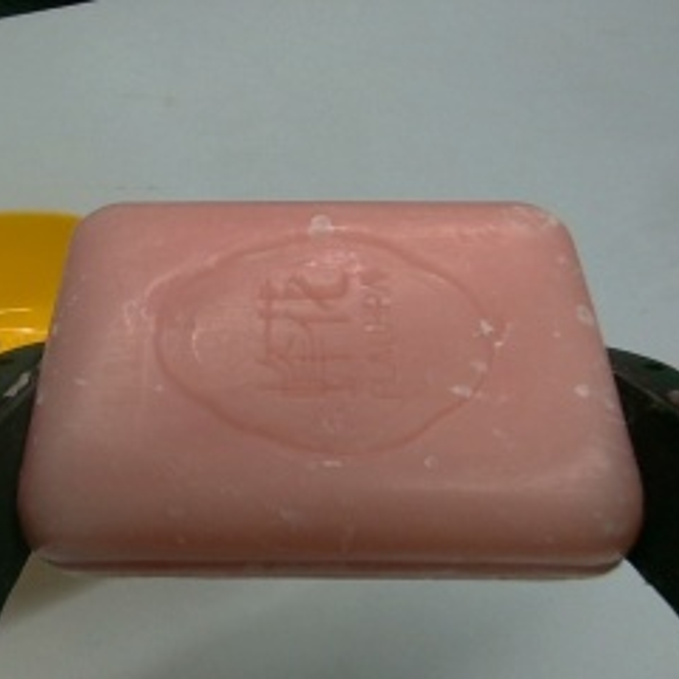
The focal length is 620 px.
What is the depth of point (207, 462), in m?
0.071
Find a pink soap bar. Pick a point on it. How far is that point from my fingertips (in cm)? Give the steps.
Where the fingertips would meet: at (307, 380), depth ≈ 11.4 cm
Pink soap bar: at (326, 408), depth ≈ 7.4 cm
Forward = object depth − fingertip depth = 7.4 − 11.4 = -4.0 cm
Right of the fingertips ≈ -0.1 cm
Down from the fingertips ≈ 0.1 cm
Distance = √(forward² + right² + down²) = √((-4.0)² + (-0.1)² + 0.1²) = 4.0 cm
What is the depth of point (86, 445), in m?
0.073
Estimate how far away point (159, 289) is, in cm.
8.2
